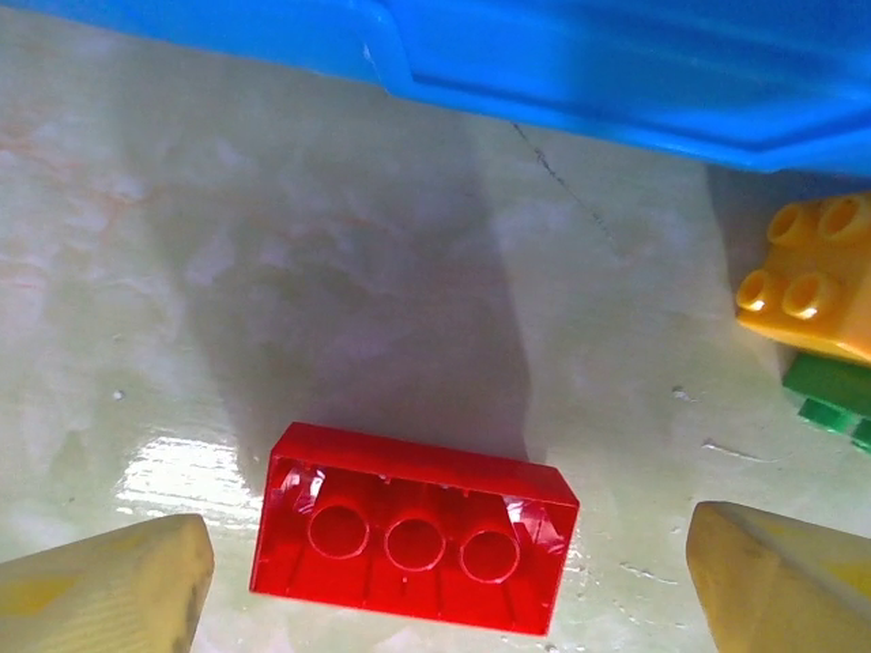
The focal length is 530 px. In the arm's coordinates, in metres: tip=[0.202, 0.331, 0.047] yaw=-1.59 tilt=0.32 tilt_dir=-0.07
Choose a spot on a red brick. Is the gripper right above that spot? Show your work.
Red brick: pixel (415, 528)
Where the gripper would land: (446, 488)
Error right in the picture ≈ -0.007 m
Error up in the picture ≈ -0.006 m
Picture right, in the arm's axes = (cos(yaw), sin(yaw)) = (cos(-1.59), sin(-1.59)) = (-0.019, -1.000)
Picture up, in the arm's axes = (-sin(yaw), cos(yaw)) = (1.000, -0.019)
Move = error right × picture right + error up × picture up = -0.007 × (-0.019, -1.000) + (-0.006) × (1.000, -0.019) = (-0.006, 0.007) m
New position = tip + move = (0.202, 0.331) + (-0.006, 0.007) = (0.196, 0.338) m
Distance to move = √((-0.006)² + 0.007²) = 0.009 m
Lined up (within 0.02 m)? 0.009 < 0.02, so yes
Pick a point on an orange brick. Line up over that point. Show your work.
Orange brick: pixel (815, 272)
Where the gripper would land: (446, 488)
Error right in the picture ≈ 0.073 m
Error up in the picture ≈ 0.044 m
Picture right, in the arm's axes = (cos(yaw), sin(yaw)) = (cos(-1.59), sin(-1.59)) = (-0.019, -1.000)
Picture up, in the arm's axes = (-sin(yaw), cos(yaw)) = (1.000, -0.019)
Move = error right × picture right + error up × picture up = 0.073 × (-0.019, -1.000) + 0.044 × (1.000, -0.019) = (0.043, -0.074) m
New position = tip + move = (0.202, 0.331) + (0.043, -0.074) = (0.245, 0.257) m
Distance to move = √(0.043² + (-0.074)²) = 0.086 m
Lined up to begin with (within 0.02 m)? 0.086 ≥ 0.02, so no
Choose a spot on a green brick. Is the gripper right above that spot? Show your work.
Green brick: pixel (833, 395)
Where the gripper would land: (446, 488)
Error right in the picture ≈ 0.086 m
Error up in the picture ≈ 0.018 m
Picture right, in the arm's axes = (cos(yaw), sin(yaw)) = (cos(-1.59), sin(-1.59)) = (-0.019, -1.000)
Picture up, in the arm's axes = (-sin(yaw), cos(yaw)) = (1.000, -0.019)
Move = error right × picture right + error up × picture up = 0.086 × (-0.019, -1.000) + 0.018 × (1.000, -0.019) = (0.016, -0.086) m
New position = tip + move = (0.202, 0.331) + (0.016, -0.086) = (0.218, 0.245) m
Distance to move = √(0.016² + (-0.086)²) = 0.087 m
Lined up (within 0.02 m)? 0.087 ≥ 0.02, so no
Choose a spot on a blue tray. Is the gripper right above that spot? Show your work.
Blue tray: pixel (613, 70)
Where the gripper would land: (446, 488)
Error right in the picture ≈ 0.025 m
Error up in the picture ≈ 0.074 m
Picture right, in the arm's axes = (cos(yaw), sin(yaw)) = (cos(-1.59), sin(-1.59)) = (-0.019, -1.000)
Picture up, in the arm's axes = (-sin(yaw), cos(yaw)) = (1.000, -0.019)
Move = error right × picture right + error up × picture up = 0.025 × (-0.019, -1.000) + 0.074 × (1.000, -0.019) = (0.074, -0.026) m
New position = tip + move = (0.202, 0.331) + (0.074, -0.026) = (0.276, 0.305) m
Distance to move = √(0.074² + (-0.026)²) = 0.078 m
Lined up (within 0.02 m)? 0.078 ≥ 0.02, so no
